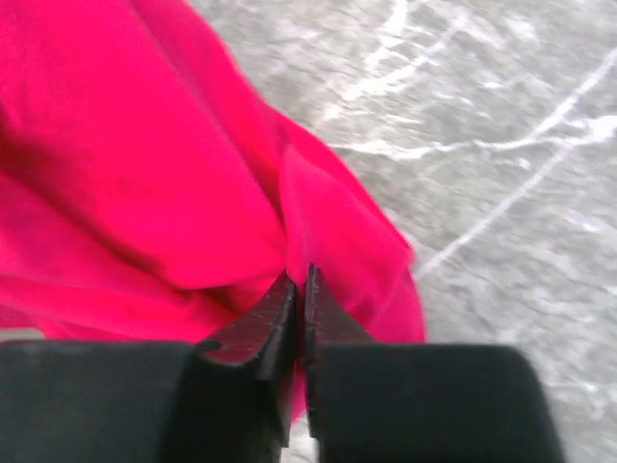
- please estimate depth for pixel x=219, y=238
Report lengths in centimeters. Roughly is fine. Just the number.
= 16
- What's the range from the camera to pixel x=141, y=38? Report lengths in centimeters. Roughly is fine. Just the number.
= 15
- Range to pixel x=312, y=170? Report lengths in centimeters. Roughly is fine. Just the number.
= 18
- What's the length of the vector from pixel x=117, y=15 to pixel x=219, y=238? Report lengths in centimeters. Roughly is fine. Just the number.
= 9
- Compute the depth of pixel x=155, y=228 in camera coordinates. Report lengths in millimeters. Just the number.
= 155
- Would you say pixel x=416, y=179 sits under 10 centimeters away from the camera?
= No
